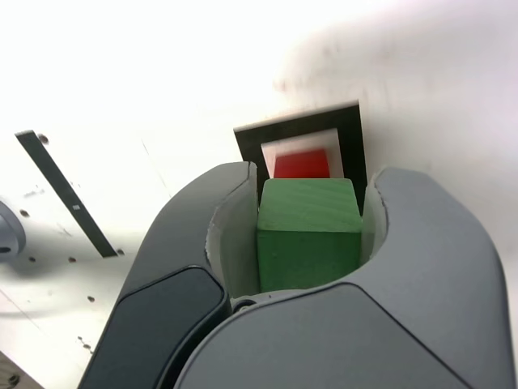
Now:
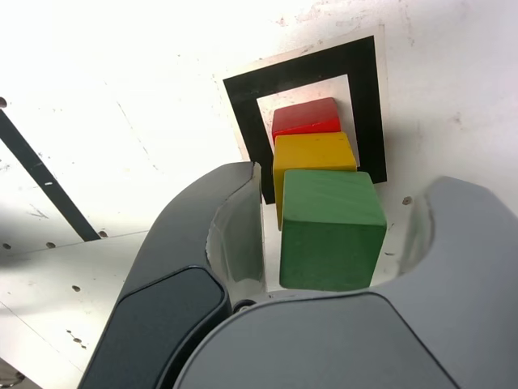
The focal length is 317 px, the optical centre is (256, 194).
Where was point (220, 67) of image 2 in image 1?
[235, 121]
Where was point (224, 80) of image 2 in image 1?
[235, 131]
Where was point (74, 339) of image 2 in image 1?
[83, 345]
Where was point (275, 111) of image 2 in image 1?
[277, 158]
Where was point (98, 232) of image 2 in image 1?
[116, 250]
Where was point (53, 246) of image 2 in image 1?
[74, 261]
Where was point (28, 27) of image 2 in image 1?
[74, 83]
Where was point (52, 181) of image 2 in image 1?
[79, 206]
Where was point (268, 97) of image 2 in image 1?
[270, 144]
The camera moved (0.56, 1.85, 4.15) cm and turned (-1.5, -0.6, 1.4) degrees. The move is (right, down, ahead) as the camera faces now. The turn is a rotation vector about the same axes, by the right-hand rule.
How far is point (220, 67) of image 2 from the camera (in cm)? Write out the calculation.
Match in image 1: (235, 121)
Lens distortion: small
With the camera's turn undone = (235, 121) rotated by (1.5, 0.6, -1.4) degrees = (236, 113)
Parallax in y = 113 - 67 = 46 px
Pixels from centre = 113 - 194 = -81 px
Depth = (focal length * move down - pixels from centre * move ahead) / parallax = (317 * 1.85 - (-81) * 4.15) / 46 = (586.45 - (-336.15)) / 46 = 922.6 / 46 = 20.1 cm
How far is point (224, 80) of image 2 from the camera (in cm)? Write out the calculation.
Match in image 1: (235, 131)
Lens distortion: small
With the camera's turn undone = (235, 131) rotated by (1.5, 0.6, -1.4) degrees = (237, 123)
Parallax in y = 123 - 80 = 43 px
Pixels from centre = 123 - 194 = -71 px
Depth = (focal length * move down - pixels from centre * move ahead) / parallax = (317 * 1.85 - (-71) * 4.15) / 43 = (586.45 - (-294.65)) / 43 = 881.1 / 43 = 20.5 cm
